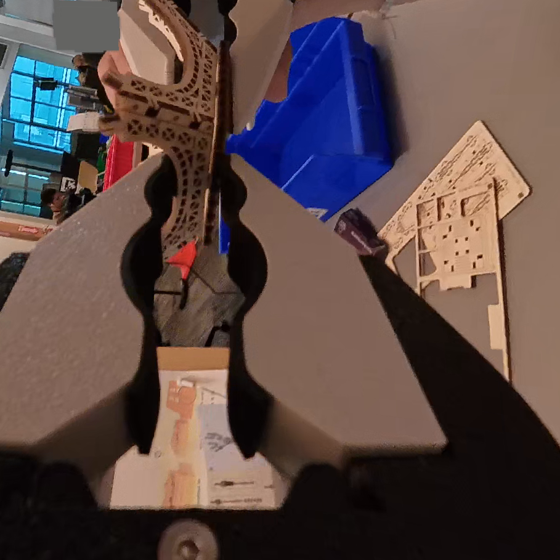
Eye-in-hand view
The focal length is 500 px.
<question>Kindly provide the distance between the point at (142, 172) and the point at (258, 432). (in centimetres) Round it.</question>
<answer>7</answer>
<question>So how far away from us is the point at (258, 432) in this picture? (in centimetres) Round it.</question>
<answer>8</answer>
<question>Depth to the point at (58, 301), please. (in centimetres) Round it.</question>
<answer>8</answer>
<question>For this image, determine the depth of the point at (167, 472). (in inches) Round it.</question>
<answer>22</answer>
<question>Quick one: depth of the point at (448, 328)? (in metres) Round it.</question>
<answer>0.09</answer>
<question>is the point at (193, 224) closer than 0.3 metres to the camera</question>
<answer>yes</answer>
